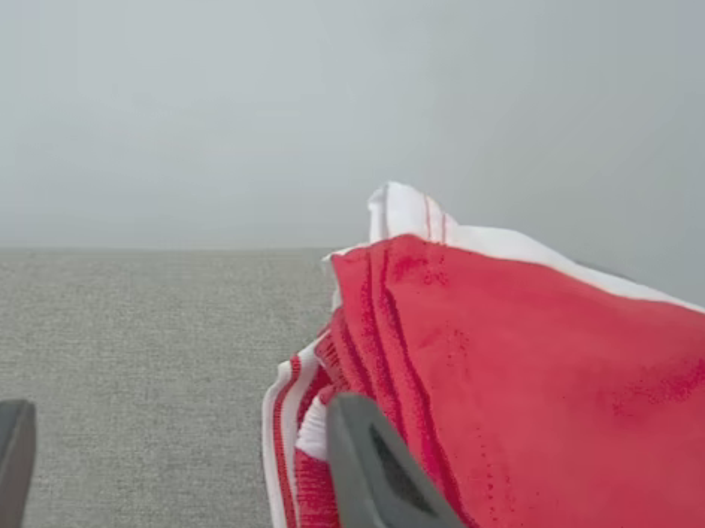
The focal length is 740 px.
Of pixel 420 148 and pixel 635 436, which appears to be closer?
pixel 635 436

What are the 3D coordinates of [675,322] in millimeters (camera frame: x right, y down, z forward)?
(89, 18, 223)

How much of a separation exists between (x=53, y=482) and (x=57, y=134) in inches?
12.90

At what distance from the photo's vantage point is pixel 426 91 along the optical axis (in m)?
0.531

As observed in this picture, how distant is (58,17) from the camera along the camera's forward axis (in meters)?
0.451

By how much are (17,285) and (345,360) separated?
20.7cm

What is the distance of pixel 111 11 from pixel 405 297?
1.160ft

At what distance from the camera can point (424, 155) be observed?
21.82 inches

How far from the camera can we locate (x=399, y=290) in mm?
190

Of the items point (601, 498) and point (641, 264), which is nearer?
point (601, 498)

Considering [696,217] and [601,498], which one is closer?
[601,498]

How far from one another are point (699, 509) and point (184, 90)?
0.406 m

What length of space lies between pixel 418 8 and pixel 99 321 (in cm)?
30.7

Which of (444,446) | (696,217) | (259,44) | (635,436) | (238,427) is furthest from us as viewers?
(696,217)

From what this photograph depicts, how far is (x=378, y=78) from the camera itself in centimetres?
51.9

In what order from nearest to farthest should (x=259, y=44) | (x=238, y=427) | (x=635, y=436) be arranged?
1. (x=635, y=436)
2. (x=238, y=427)
3. (x=259, y=44)

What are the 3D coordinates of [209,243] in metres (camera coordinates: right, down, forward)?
(-0.107, -0.016, 0.549)

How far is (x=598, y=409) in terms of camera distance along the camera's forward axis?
0.186 meters

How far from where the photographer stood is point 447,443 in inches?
6.00

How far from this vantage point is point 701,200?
2.052ft

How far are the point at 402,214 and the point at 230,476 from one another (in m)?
0.102

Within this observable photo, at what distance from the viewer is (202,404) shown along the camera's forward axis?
26.3cm

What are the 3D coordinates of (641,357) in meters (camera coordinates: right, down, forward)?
(0.074, 0.025, 0.205)
